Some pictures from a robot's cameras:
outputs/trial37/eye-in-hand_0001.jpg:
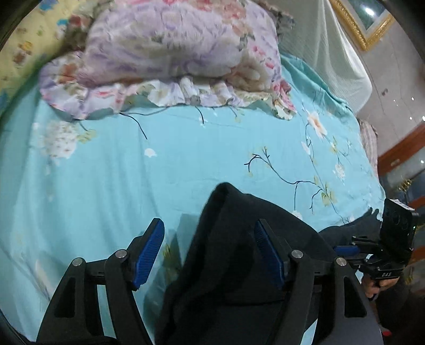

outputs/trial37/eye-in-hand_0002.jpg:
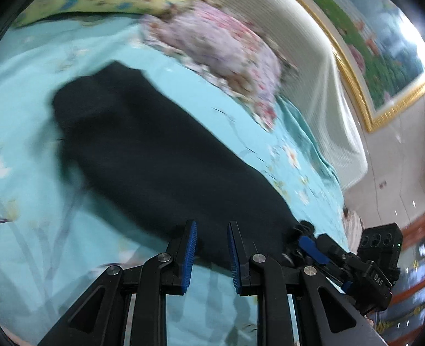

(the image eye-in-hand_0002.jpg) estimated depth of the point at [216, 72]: 37.9 centimeters
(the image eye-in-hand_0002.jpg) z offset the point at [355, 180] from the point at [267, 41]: 45.3 centimeters
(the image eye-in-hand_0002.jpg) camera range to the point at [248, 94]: 42.2 centimeters
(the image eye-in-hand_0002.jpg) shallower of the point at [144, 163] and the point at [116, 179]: The point at [116, 179]
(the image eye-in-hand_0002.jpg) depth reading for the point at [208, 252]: 15.2 centimeters
